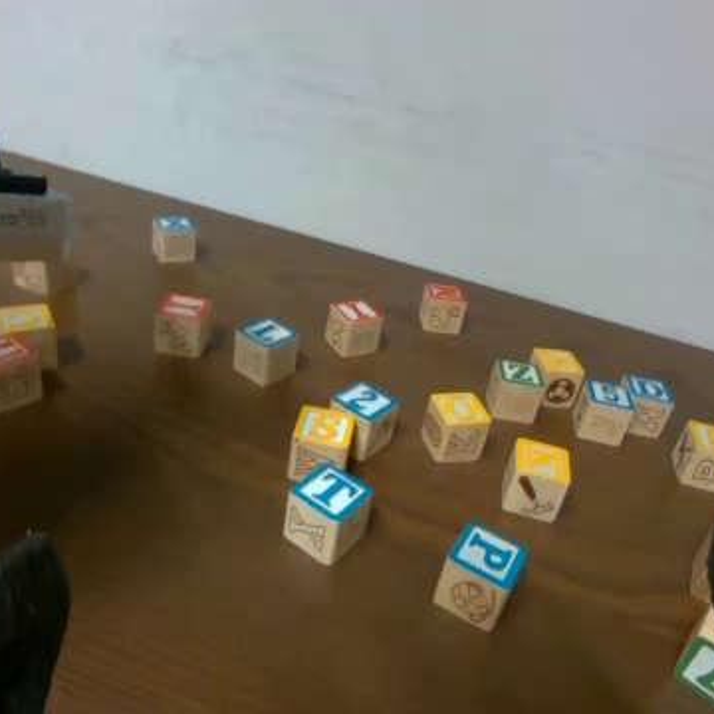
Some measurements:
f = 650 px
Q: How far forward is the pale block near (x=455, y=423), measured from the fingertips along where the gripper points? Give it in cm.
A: 25.3 cm
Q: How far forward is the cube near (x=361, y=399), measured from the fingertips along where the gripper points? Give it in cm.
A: 25.7 cm
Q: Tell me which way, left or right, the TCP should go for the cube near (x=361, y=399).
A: Left
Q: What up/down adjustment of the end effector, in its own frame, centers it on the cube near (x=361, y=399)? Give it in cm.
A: Down: 10.7 cm
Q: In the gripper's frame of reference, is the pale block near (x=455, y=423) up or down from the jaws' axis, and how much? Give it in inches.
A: Down: 4.8 in
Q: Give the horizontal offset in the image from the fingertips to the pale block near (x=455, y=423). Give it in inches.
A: Right: 1.5 in
